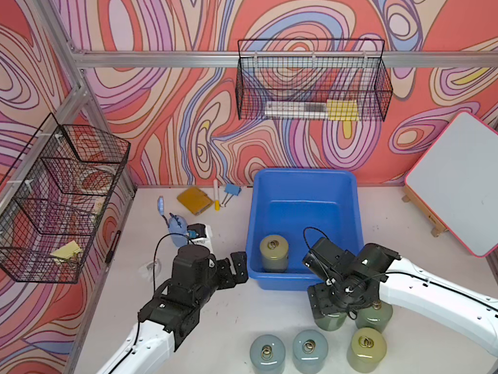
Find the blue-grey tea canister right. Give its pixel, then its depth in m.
(310, 346), 0.782 m
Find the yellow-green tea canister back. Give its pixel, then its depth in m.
(367, 348), 0.786 m
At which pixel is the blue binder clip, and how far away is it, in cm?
(233, 190), 120.7 cm
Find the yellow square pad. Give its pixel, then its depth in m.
(194, 198), 1.178 m
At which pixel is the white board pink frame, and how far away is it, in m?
(483, 194), 0.973 m
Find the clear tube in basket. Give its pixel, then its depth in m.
(314, 108), 0.826 m
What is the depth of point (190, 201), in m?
1.186
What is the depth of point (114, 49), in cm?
90.0
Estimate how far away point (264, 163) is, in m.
1.202
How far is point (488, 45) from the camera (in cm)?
91.1
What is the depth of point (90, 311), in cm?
98.4
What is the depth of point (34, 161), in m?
0.748
